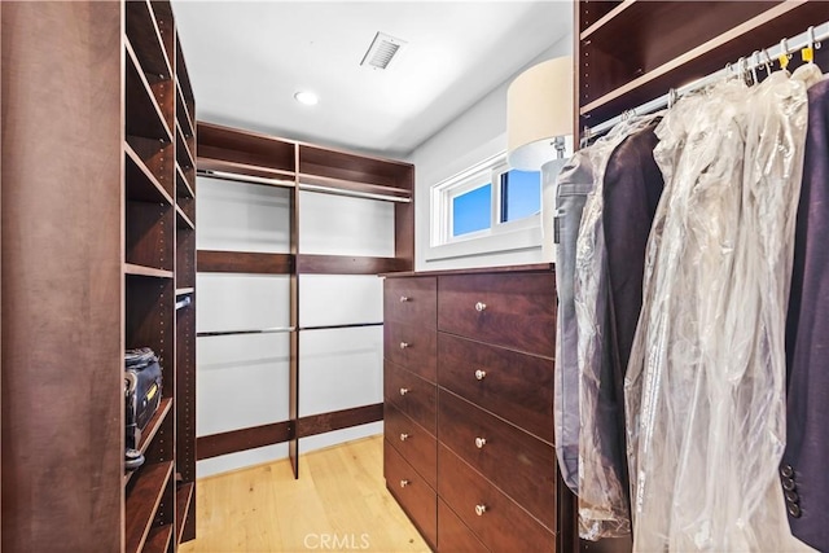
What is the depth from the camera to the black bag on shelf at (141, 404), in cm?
90.5
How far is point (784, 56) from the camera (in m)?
0.611
